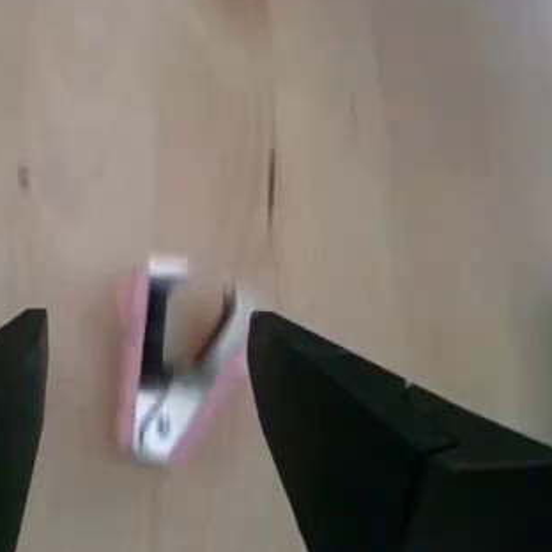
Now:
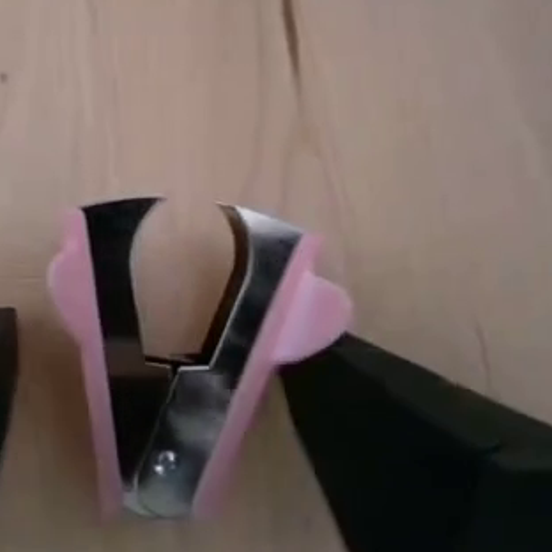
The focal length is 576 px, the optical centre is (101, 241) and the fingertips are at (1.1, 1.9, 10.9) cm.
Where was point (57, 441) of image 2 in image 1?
[96, 397]
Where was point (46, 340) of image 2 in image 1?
[102, 331]
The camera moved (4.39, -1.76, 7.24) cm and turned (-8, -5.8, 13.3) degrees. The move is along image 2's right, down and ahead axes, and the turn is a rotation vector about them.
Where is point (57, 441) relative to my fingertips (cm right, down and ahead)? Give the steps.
Same point in image 1: (96, 397)
Lens distortion: small
Corrected for the turn = (96, 397) rotated by (8, 5.8, -13.3) degrees = (180, 305)
Disparity in y = 305 - 441 = -136 px
Pixels from centre = 305 - 241 = 64 px
Depth = (focal length * move down - pixels from centre * move ahead) / disparity = (576 * (-1.76) - 64 * 7.24) / (-136) = (-1013.76 - 463.36) / (-136) = -1477.12 / (-136) = 10.9 cm
Right of the camera = (x - centre x) * depth / focal length = (57 - 101) * 10.9 / 576 = -0.8 cm
Down from the camera = (y - centre y) * depth / focal length = (441 - 241) * 10.9 / 576 = 3.8 cm
Offset = (right, down, depth) - fingertips = (-0.8, 3.8, 10.9) - (1.1, 1.9, 10.9) = (-1.9, 1.9, 0.0) cm
Between the fingers? maybe
